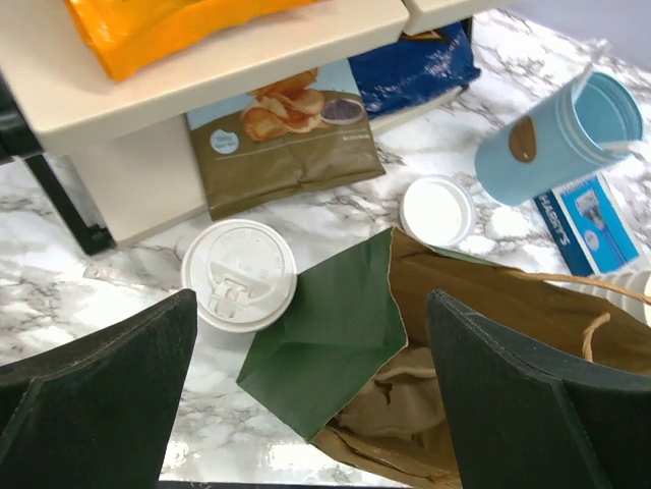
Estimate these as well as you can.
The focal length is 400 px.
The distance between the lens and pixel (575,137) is 42 cm.
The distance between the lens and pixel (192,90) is 20 cm.
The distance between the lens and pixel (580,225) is 55 cm.
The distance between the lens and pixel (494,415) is 9 cm.
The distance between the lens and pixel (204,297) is 29 cm.
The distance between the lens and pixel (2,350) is 34 cm.
